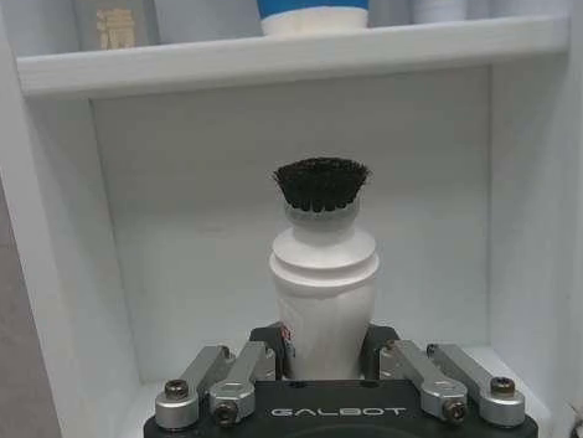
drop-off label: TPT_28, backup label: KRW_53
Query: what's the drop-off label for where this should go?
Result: TPT_28
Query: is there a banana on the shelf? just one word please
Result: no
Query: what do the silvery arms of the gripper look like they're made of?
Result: some kind of metal
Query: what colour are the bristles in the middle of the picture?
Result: the bristles are black.
Query: The spot located at column 114, row 11: less than 40 cm from camera? (Y/N)
Result: Y
